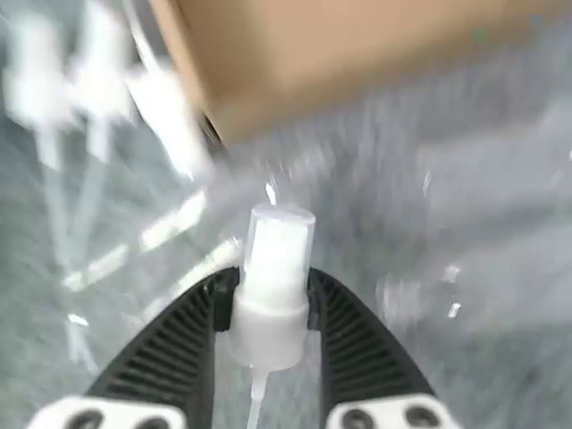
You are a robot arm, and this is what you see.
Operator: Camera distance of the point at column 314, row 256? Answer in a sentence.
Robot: From where the picture was taken, the point at column 314, row 256 is about 18.3 centimeters away.
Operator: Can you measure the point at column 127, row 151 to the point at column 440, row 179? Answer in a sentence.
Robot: The Euclidean distance from the point at column 127, row 151 to the point at column 440, row 179 measures 14.2 centimeters.
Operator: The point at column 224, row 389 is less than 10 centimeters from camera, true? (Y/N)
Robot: N
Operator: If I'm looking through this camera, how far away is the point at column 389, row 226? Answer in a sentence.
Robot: The camera sees the point at column 389, row 226 at a depth of 18.4 centimeters.
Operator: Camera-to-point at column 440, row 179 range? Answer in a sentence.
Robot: The point at column 440, row 179 lies at roughly 18.4 centimeters from the camera.
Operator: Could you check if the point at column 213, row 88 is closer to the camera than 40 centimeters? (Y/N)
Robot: Y
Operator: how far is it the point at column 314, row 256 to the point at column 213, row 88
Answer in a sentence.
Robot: The estimated distance from the point at column 213, row 88 to the point at column 314, row 256 is 9.0 centimeters.
